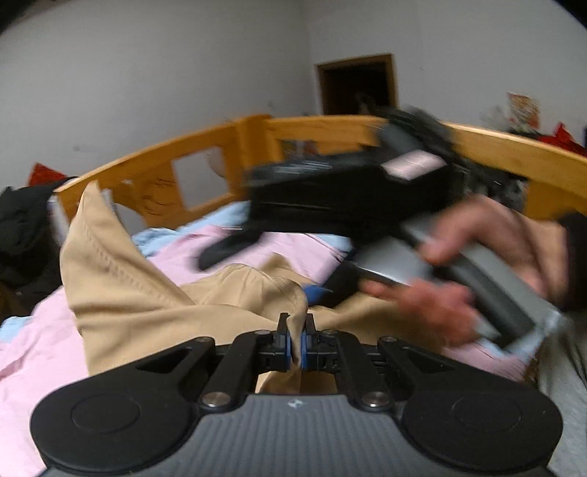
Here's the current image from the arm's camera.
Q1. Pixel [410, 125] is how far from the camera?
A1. 0.15 m

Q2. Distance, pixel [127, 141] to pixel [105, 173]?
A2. 1.56 m

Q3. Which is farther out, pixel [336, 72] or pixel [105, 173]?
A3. pixel [336, 72]

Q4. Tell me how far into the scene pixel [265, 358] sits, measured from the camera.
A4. 0.10 m

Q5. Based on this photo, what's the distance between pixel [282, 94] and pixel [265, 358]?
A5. 2.67 m

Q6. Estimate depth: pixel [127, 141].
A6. 1.63 m

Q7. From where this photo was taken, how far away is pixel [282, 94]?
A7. 2.27 m

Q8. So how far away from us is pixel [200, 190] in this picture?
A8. 2.10 m

